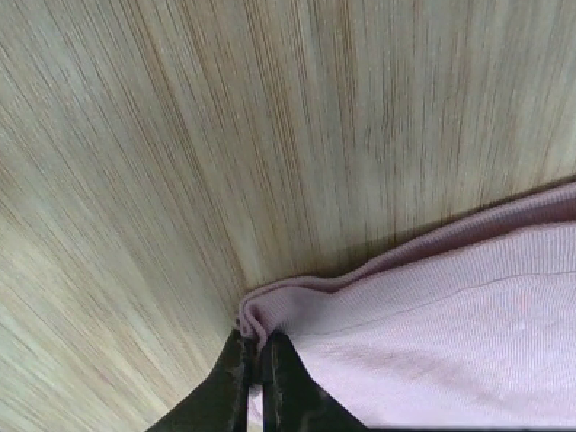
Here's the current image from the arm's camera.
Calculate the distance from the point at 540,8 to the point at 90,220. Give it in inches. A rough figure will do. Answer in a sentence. A straight line from the point at 540,8 to the point at 90,220 would be 3 inches long.
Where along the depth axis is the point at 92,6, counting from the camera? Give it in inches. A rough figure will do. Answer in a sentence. The range from the camera to the point at 92,6 is 3 inches.
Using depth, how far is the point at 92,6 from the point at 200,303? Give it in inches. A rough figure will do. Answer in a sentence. The direct distance between the point at 92,6 and the point at 200,303 works out to 3 inches.
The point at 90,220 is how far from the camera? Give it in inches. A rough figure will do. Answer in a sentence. The photo places the point at 90,220 at a depth of 4 inches.
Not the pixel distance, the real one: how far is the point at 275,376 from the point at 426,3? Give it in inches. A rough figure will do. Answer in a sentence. Going straight from the point at 275,376 to the point at 426,3 covers 3 inches.
